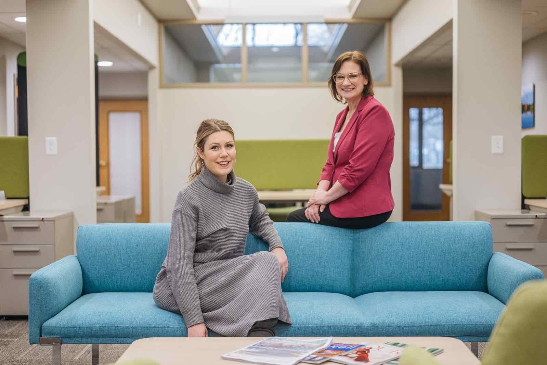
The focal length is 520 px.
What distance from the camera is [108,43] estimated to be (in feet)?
18.0

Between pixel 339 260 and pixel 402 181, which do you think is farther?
pixel 402 181

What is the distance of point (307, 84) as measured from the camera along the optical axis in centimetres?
575

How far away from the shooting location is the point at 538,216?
3119 millimetres

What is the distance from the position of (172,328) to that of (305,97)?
4.17 meters

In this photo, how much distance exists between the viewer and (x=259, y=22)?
571cm

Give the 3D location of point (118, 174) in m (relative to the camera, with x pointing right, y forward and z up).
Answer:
(-2.28, 7.65, 0.11)

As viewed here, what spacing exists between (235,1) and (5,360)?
4476mm

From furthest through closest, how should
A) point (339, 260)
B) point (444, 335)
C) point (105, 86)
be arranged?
point (105, 86), point (339, 260), point (444, 335)

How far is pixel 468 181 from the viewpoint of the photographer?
138 inches

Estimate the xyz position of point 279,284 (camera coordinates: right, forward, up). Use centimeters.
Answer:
(2, 199, -39)

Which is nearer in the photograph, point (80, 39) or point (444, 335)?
point (444, 335)

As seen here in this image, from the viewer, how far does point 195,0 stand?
5.48 m

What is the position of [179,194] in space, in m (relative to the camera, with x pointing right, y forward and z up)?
(-0.36, 2.00, -0.05)

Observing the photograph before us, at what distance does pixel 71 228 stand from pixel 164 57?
9.31 feet

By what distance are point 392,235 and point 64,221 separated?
2.11 m

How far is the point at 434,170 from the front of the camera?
735 cm

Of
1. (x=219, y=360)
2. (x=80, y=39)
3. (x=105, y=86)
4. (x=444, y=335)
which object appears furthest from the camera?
(x=105, y=86)

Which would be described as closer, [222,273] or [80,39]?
[222,273]

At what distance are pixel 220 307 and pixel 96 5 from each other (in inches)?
107

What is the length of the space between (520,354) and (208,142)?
1493 mm

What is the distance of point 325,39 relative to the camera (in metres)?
5.81

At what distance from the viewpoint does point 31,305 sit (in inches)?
77.2
